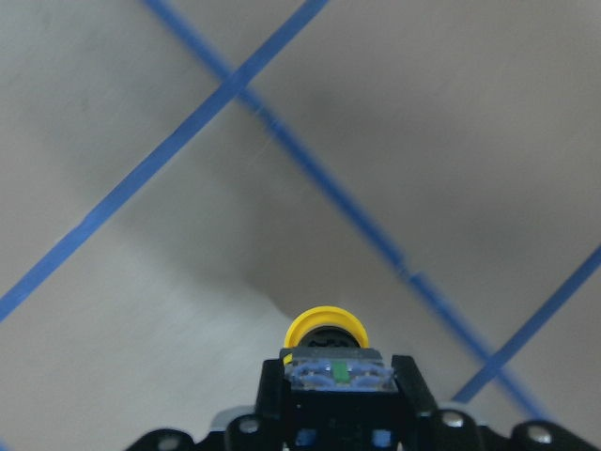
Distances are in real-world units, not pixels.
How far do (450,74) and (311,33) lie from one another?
86 millimetres

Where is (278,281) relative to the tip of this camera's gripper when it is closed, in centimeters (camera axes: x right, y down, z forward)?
(-2.7, -2.6, 9.7)

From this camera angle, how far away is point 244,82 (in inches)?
9.90

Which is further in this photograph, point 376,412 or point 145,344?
point 145,344

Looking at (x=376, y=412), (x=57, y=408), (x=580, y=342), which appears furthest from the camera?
(x=580, y=342)

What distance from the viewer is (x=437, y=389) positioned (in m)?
0.266

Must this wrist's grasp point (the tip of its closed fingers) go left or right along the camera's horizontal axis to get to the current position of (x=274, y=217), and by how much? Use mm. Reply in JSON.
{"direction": "left", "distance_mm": 29}

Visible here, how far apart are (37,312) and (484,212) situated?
268mm

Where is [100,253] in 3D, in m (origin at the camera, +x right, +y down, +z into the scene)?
(-0.116, 0.015, 0.250)

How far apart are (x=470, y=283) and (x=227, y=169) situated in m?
0.161

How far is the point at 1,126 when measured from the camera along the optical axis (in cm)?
24.4

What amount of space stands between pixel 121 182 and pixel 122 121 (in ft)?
0.114

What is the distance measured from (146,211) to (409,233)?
0.509 feet

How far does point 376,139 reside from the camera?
258mm

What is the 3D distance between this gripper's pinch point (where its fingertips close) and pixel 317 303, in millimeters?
100

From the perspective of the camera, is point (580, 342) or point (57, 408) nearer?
point (57, 408)

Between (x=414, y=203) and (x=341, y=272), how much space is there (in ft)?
0.197

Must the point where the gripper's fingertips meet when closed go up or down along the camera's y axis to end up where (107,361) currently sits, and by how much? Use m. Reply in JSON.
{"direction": "down", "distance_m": 0.020}

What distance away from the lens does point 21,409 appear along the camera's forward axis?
9.82 inches

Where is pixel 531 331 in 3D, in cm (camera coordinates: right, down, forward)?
(14.1, 6.4, 26.9)

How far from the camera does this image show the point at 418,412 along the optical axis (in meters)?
0.119

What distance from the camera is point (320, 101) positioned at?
25.5 centimetres

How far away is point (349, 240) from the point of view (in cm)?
25.9

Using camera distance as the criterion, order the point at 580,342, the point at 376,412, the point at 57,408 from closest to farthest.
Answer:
the point at 376,412
the point at 57,408
the point at 580,342

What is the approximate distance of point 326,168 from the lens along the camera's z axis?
25.6 centimetres

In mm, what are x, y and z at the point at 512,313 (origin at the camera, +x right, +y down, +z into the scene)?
(129, 53, 267)

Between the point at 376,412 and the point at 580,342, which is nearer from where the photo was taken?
the point at 376,412
